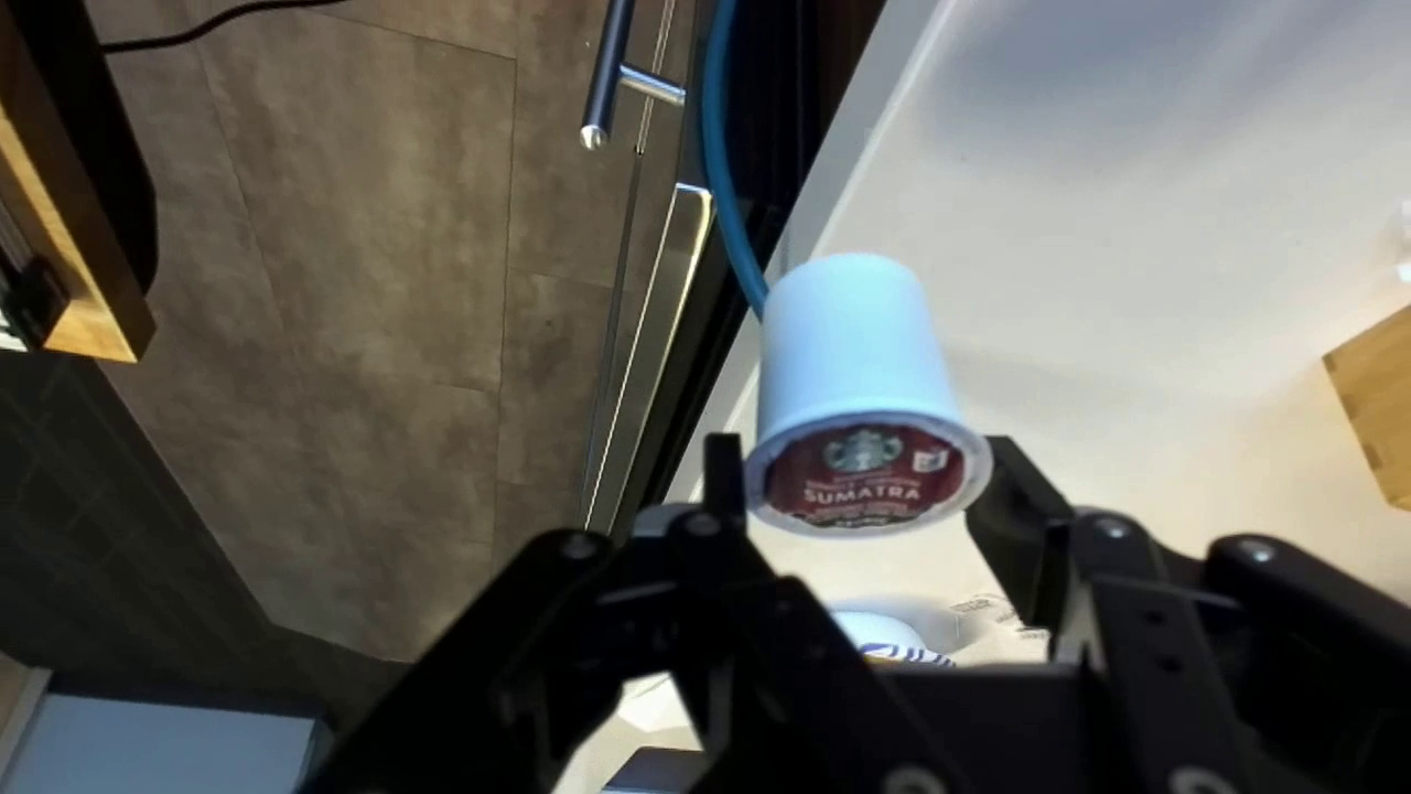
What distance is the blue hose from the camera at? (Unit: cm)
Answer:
29.2 centimetres
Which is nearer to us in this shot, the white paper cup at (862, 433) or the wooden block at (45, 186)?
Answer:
the white paper cup
